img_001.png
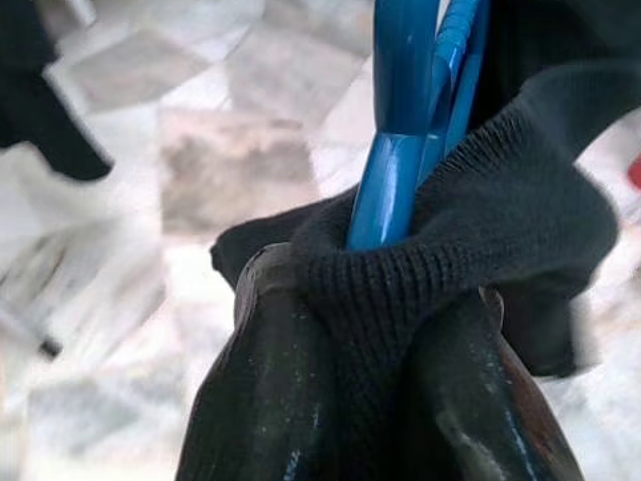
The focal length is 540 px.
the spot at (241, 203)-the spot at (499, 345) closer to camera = The spot at (499, 345).
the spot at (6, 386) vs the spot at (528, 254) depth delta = 816 mm.
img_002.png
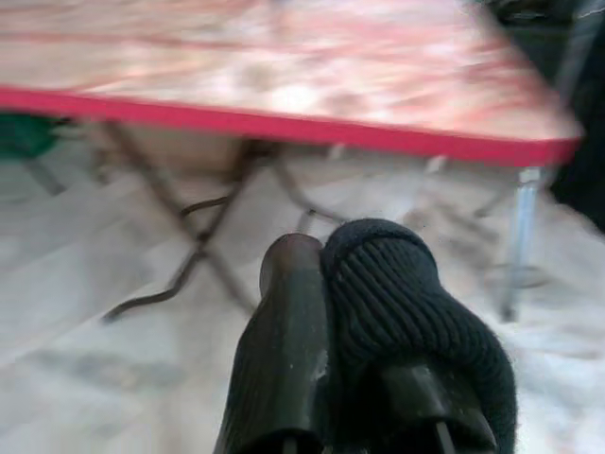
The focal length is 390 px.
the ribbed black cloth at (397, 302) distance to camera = 63 mm.
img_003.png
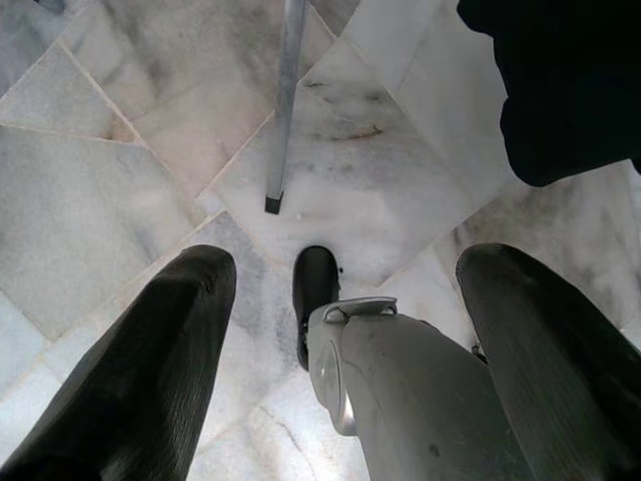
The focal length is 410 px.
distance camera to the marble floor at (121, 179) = 607 mm.
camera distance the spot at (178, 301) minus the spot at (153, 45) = -535 mm.
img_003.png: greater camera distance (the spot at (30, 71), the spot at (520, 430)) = The spot at (30, 71).
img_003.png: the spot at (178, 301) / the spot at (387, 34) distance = 667 mm.
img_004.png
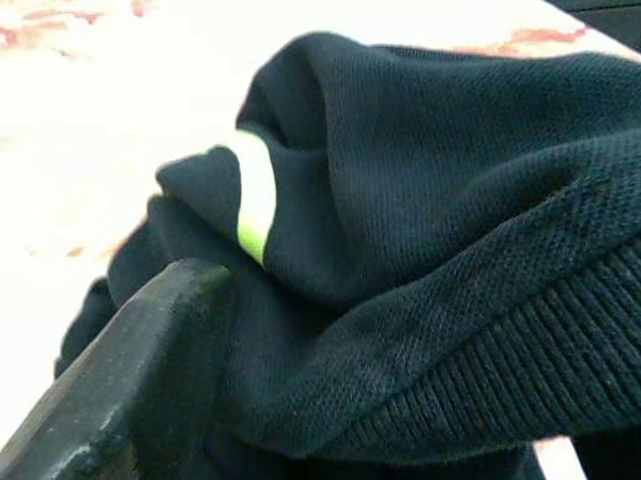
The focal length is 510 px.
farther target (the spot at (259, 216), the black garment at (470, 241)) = The spot at (259, 216).
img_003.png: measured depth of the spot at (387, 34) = 635 mm.
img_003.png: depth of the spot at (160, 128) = 609 mm.
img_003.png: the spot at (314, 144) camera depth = 627 mm.
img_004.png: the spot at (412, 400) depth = 63 mm.
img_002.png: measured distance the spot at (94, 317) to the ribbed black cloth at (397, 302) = 1069 mm.
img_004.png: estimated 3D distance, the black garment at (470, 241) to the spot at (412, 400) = 24 mm.
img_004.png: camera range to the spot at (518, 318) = 59 mm.
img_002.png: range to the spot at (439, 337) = 61 mm.
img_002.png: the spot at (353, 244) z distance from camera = 71 mm.
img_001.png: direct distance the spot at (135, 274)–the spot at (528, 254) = 982 mm.
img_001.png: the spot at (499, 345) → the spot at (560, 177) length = 47 mm.
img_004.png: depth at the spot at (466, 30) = 427 mm.
